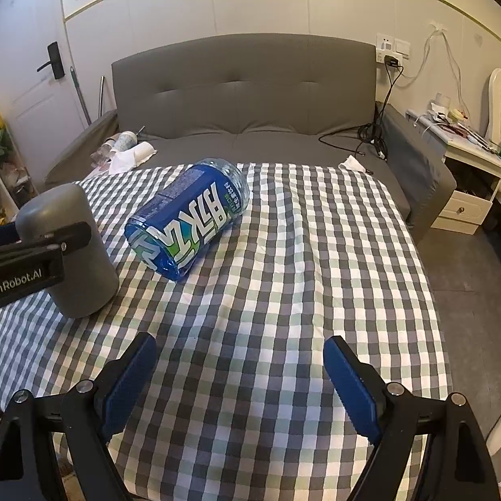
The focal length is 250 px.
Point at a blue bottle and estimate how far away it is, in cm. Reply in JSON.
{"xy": [184, 216], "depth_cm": 18.1}
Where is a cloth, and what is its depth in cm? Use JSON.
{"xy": [239, 426], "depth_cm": 13.8}
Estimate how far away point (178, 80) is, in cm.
79.0
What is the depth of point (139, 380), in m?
0.09
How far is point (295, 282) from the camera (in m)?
0.20
